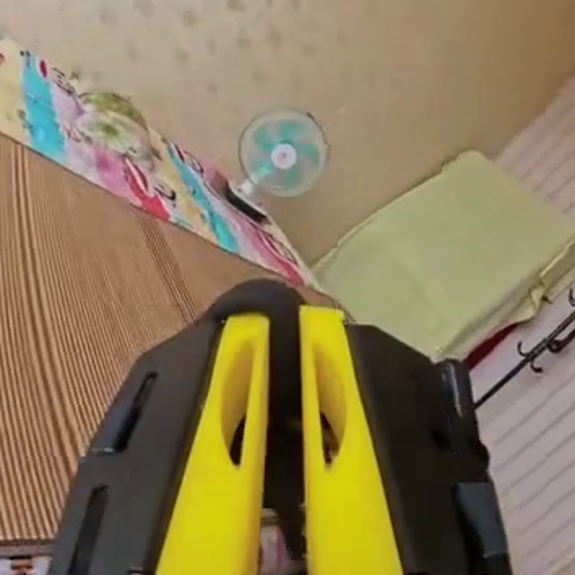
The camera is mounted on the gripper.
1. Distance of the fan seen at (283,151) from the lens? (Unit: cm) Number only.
186.5
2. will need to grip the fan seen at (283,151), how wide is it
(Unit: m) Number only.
0.377
